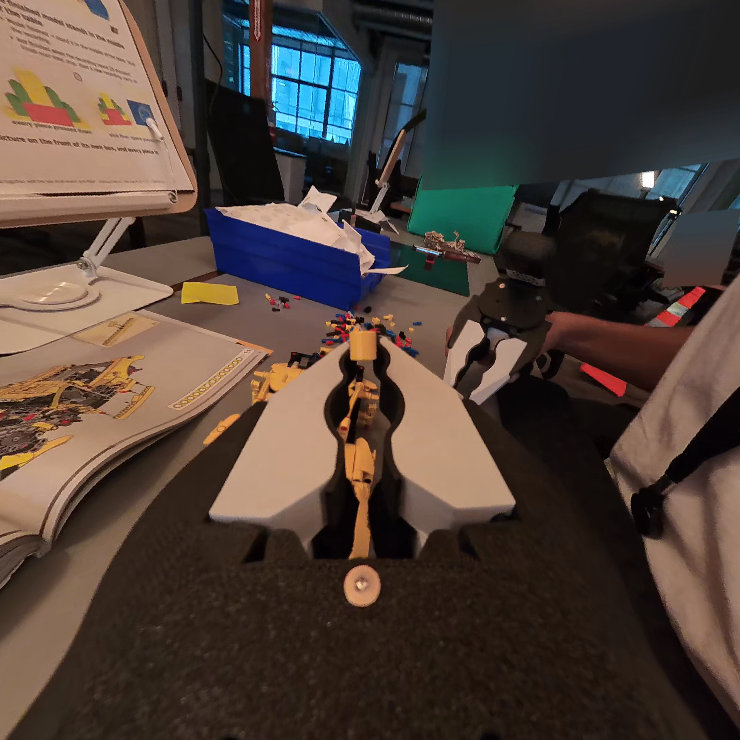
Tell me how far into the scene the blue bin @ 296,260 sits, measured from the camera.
Roughly 52 centimeters.

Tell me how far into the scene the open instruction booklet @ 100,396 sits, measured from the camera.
Roughly 27 centimeters.

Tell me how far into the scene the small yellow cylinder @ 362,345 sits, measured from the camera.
Roughly 11 centimeters.

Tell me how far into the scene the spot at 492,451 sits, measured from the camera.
Roughly 8 centimeters.

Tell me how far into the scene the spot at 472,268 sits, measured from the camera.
Roughly 108 centimeters.

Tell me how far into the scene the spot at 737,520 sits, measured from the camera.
Roughly 21 centimeters.

